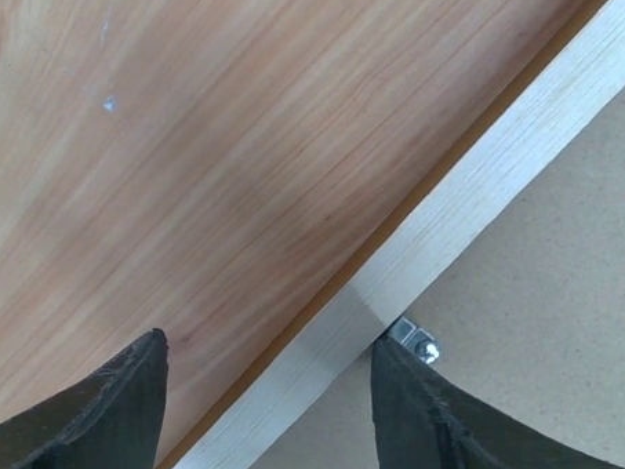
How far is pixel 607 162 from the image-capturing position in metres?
0.15

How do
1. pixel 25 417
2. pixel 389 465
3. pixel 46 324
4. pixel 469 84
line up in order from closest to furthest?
pixel 25 417 < pixel 389 465 < pixel 469 84 < pixel 46 324

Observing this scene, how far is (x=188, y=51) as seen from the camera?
0.15 metres

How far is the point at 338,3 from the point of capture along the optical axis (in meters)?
0.14

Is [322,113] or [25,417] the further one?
[322,113]

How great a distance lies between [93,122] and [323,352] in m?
0.08

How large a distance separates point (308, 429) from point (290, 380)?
1.08 inches

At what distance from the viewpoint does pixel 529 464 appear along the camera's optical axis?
74mm

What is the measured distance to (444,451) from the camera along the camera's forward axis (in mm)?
87

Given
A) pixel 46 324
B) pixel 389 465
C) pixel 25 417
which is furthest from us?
pixel 46 324

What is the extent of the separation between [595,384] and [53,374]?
15.2 centimetres

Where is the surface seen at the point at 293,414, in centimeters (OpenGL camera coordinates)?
(-0.5, -4.6, -15.1)

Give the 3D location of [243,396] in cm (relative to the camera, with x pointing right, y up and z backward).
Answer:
(-1.8, -4.2, -15.1)

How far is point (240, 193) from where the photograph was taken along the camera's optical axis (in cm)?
15.6

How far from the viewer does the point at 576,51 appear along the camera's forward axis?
0.427 feet

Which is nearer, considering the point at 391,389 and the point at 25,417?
the point at 25,417

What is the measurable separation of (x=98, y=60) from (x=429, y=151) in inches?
3.40

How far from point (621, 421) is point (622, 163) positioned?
6.9 centimetres

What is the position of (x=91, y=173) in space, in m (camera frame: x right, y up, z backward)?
(-0.059, 0.016, -0.157)

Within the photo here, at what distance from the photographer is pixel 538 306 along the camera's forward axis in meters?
0.16

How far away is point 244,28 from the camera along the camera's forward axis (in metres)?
0.15

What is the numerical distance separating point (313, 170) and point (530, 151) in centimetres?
5.1
